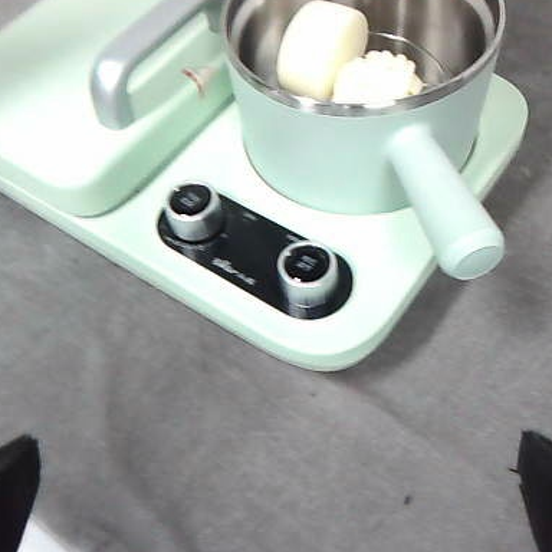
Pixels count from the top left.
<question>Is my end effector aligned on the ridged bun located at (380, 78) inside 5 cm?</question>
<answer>nope</answer>
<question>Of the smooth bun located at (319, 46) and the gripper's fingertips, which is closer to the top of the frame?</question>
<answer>The smooth bun located at (319, 46) is closer to the top edge than the gripper's fingertips.</answer>
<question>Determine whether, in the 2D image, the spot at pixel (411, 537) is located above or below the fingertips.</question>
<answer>The spot at pixel (411, 537) appears below the fingertips in the 2D image.</answer>
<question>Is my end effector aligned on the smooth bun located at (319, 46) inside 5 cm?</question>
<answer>nope</answer>
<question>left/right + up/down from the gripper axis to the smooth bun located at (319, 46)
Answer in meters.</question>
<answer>Move 0.02 m to the right and 0.07 m up.</answer>
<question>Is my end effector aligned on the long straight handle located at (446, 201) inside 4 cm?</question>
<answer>nope</answer>
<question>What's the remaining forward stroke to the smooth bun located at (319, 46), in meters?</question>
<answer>Approximately 0.31 m.</answer>
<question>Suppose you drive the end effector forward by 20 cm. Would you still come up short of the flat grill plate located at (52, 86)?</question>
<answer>yep</answer>
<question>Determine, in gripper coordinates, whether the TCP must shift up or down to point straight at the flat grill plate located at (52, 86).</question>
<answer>Shift up.</answer>
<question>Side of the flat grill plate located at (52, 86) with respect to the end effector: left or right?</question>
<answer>That's left.</answer>
